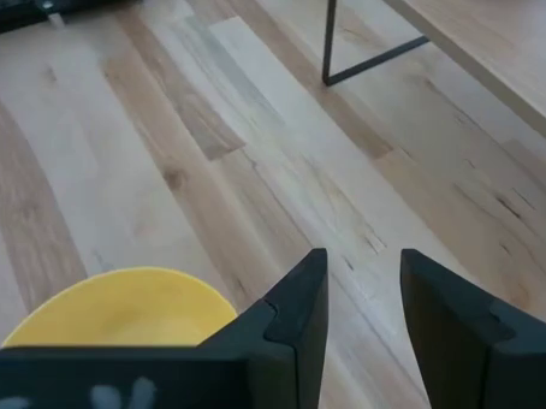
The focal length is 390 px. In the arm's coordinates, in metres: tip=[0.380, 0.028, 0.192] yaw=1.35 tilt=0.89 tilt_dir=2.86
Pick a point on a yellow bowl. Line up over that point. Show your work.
Yellow bowl: pixel (137, 306)
Spot straight below the gripper: (318, 361)
Gap right in the picture ~ -0.108 m
Gap up in the picture ~ 0.017 m
Picture right, in the arm's axes = (cos(yaw), sin(yaw)) = (cos(1.35), sin(1.35)) = (0.219, 0.976)
Picture up, in the arm's axes = (-sin(yaw), cos(yaw)) = (-0.976, 0.219)
Move = gap right * picture right + gap up * picture up = -0.108 * (0.219, 0.976) + 0.017 * (-0.976, 0.219) = (-0.040, -0.102) m
Target = tip + move = (0.380, 0.028) + (-0.040, -0.102) = (0.340, -0.074) m
Length of the move = sqrt((-0.040)**2 + (-0.102)**2) = 0.110 m
Lined up to begin with (within 0.02 m)? 0.110 >= 0.02, so no
